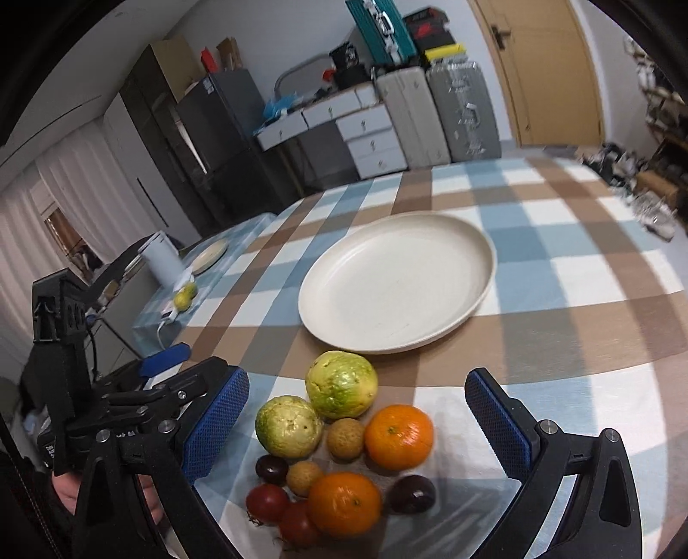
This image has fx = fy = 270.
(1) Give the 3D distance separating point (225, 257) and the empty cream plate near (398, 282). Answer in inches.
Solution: 31
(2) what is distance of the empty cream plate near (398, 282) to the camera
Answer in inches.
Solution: 10
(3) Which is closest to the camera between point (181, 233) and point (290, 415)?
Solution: point (290, 415)
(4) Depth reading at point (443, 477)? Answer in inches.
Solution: 5
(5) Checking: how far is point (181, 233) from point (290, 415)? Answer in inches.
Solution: 135
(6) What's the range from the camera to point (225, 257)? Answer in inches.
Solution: 33
